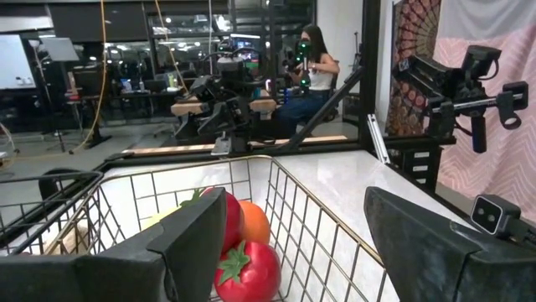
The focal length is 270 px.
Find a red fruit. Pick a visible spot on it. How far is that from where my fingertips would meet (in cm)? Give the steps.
Where the fingertips would meet: at (295, 201), depth ≈ 11.0 cm
Red fruit: at (235, 216), depth ≈ 28.6 cm
Forward = object depth - fingertip depth = 28.6 - 11.0 = 17.6 cm
Right of the fingertips ≈ -4.7 cm
Down from the fingertips ≈ 4.8 cm
Straight-line distance = √(forward² + right² + down²) = √(17.6² + (-4.7)² + 4.8²) = 18.8 cm
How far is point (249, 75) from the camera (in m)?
0.657
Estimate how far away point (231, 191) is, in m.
0.573
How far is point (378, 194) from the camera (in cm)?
9.6
